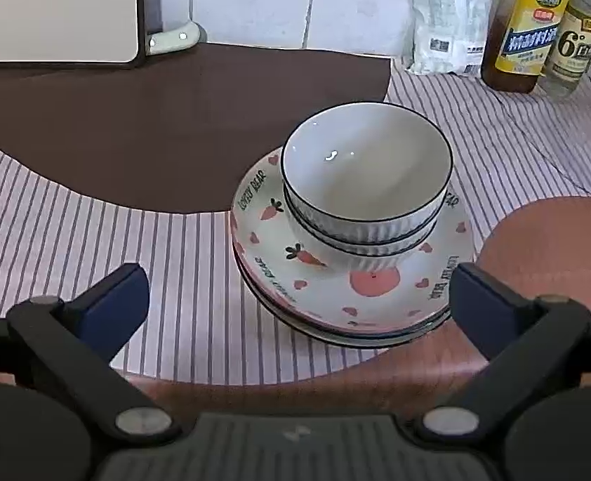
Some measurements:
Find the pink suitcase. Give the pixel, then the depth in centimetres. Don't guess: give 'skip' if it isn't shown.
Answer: skip
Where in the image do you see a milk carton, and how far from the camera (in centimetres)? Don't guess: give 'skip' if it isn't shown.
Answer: skip
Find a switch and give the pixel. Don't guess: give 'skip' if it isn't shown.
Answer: skip
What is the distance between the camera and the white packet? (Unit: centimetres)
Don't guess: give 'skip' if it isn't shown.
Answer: about 61.0 centimeters
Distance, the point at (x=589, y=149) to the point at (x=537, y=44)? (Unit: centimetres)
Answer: about 15.6 centimeters
